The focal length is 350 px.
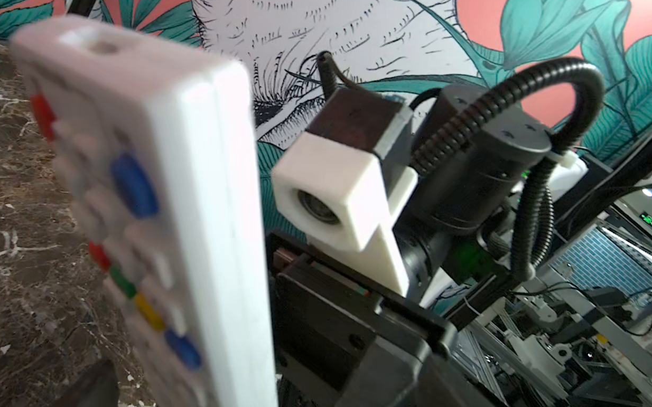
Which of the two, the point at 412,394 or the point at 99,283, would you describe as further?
the point at 99,283

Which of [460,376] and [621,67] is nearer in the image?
[460,376]

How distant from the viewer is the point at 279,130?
0.743 metres

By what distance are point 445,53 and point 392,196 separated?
620 millimetres

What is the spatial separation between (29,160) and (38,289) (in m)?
0.197

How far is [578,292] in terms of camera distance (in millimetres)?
749

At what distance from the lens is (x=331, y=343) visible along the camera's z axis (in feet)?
0.550

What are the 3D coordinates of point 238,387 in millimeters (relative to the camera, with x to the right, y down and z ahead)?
(-16, 31, 64)

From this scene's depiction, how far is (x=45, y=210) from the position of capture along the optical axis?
0.383 m

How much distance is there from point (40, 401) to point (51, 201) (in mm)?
230

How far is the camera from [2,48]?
0.524 metres

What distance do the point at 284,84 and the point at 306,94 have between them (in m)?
0.050

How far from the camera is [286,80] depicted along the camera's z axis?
711 mm

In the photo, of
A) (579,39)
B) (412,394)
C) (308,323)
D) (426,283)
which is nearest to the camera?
(412,394)

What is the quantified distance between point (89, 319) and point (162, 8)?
2.029 ft

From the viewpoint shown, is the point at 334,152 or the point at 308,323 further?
the point at 308,323

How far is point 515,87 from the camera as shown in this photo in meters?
0.164

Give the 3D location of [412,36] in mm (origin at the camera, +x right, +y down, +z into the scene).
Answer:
(154, -290, 673)

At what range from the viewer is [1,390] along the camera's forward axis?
252 mm

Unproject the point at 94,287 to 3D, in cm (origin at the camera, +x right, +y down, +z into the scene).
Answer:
(-26.0, 8.9, 36.8)

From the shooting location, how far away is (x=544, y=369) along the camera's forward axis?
1265mm

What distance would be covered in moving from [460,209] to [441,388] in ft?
0.418

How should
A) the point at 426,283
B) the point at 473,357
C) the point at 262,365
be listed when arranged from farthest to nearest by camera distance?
the point at 473,357
the point at 426,283
the point at 262,365
